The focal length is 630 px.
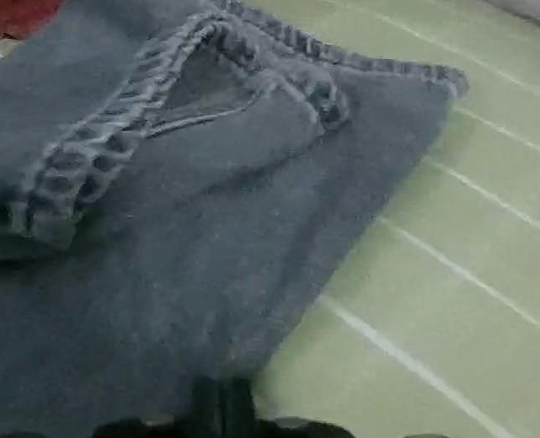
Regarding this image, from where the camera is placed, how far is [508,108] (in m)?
0.265

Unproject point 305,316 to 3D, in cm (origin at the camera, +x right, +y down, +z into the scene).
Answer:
(1.1, 3.1, 19.5)

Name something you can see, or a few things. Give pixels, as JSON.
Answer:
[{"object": "jeans", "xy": [80, 194]}]

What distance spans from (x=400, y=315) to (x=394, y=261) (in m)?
0.022

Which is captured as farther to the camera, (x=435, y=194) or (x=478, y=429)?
(x=435, y=194)

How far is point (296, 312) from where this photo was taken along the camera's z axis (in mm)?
192

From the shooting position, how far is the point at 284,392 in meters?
0.177

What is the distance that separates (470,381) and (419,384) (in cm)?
1.6

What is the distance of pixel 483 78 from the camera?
11.02 inches

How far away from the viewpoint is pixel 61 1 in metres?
0.318

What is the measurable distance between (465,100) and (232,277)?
14.1 cm

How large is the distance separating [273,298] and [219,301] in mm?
17

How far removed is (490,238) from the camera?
0.214 meters

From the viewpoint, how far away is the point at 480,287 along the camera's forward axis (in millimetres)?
200

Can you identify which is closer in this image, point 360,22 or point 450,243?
point 450,243

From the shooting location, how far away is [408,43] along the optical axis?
0.301 meters

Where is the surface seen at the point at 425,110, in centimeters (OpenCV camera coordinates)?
(6.6, -4.5, 25.4)
